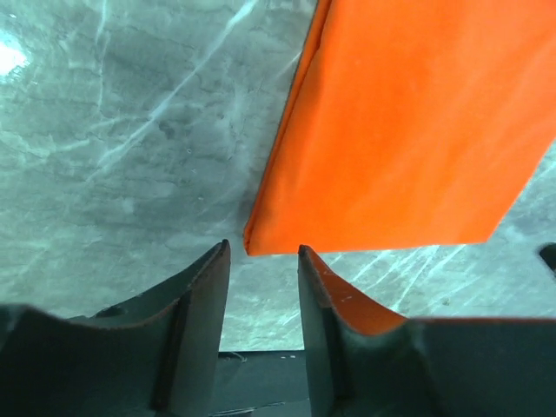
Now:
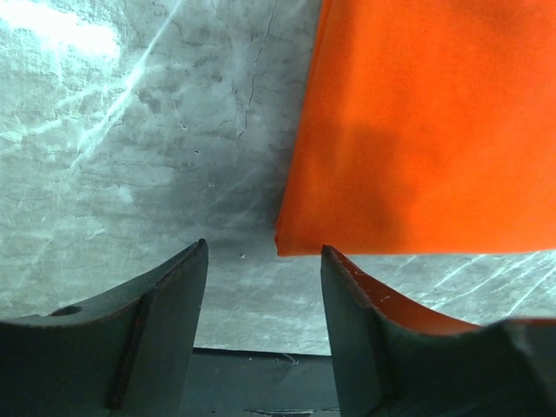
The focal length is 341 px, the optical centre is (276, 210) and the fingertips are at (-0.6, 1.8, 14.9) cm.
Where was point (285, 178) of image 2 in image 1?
[256, 193]
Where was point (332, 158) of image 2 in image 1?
[296, 177]
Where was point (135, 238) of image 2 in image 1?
[127, 245]
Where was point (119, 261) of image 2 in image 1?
[107, 269]
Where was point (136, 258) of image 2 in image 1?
[124, 264]
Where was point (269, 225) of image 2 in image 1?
[239, 232]
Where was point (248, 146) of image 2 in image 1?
[234, 167]
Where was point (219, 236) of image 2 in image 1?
[200, 242]
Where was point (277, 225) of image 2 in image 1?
[246, 231]
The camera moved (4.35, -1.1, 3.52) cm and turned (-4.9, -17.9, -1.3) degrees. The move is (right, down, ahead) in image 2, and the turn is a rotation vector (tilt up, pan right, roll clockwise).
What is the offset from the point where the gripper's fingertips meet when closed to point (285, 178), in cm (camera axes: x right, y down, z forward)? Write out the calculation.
Same point in image 1: (256, 193)
Lens distortion: small
Without the rotation = (256, 193) rotated by (4.9, 17.9, 1.3) degrees = (366, 163)
Shift in x = 366 - 285 = 81 px
Pixels from centre = 366 - 276 = 90 px
Depth = (focal length · move right - pixels from centre · move ahead) / shift = (341 · 4.35 - 90 · 3.52) / 81 = (1483.35 - 316.8) / 81 = 1166.55 / 81 = 14.4 cm
Right of the camera = (x - centre x) · depth / focal length = (285 - 276) · 14.4 / 341 = 0.4 cm
Down from the camera = (y - centre y) · depth / focal length = (178 - 210) · 14.4 / 341 = -1.4 cm
From the fingertips = (right, down, depth) - fingertips = (0.4, -1.4, 14.4) - (-0.6, 1.8, 14.9) = (1.0, -3.2, -0.5) cm
Between the fingers? no
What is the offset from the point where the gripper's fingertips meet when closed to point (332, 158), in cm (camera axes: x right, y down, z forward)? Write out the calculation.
Same point in image 1: (296, 177)
Lens distortion: small
Without the rotation = (296, 177) rotated by (4.9, 17.9, 1.3) degrees = (411, 145)
Shift in x = 411 - 332 = 79 px
Pixels from centre = 411 - 276 = 135 px
Depth = (focal length · move right - pixels from centre · move ahead) / shift = (341 · 4.35 - 135 · 3.52) / 79 = (1483.35 - 475.2) / 79 = 1008.15 / 79 = 12.8 cm
Right of the camera = (x - centre x) · depth / focal length = (332 - 276) · 12.8 / 341 = 2.1 cm
Down from the camera = (y - centre y) · depth / focal length = (158 - 210) · 12.8 / 341 = -2.0 cm
From the fingertips = (right, down, depth) - fingertips = (2.1, -2.0, 12.8) - (-0.6, 1.8, 14.9) = (2.7, -3.8, -2.1) cm
Between the fingers? no
